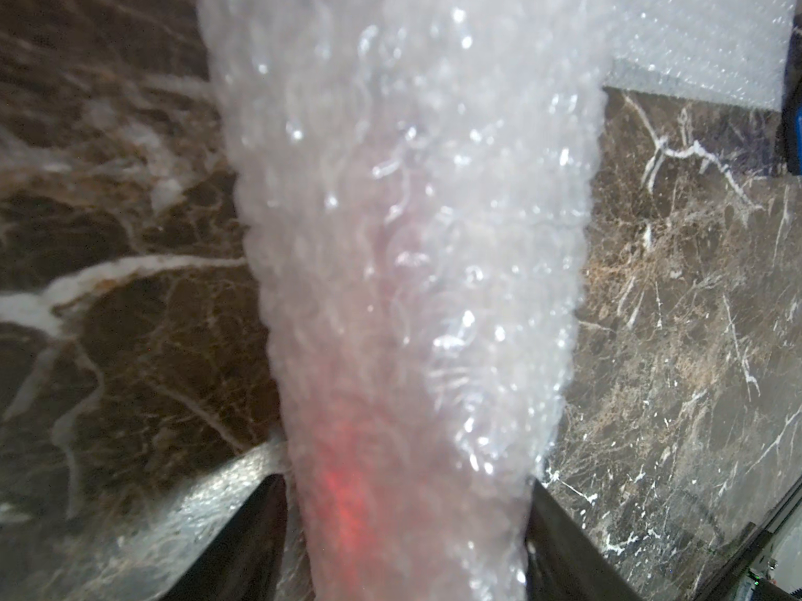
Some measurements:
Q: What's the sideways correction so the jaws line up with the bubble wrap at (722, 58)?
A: Right 19.4cm
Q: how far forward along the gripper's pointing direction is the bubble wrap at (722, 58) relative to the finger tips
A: Around 18.5cm
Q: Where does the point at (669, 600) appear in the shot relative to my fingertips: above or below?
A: Below
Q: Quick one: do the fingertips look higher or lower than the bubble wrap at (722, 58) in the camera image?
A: Lower
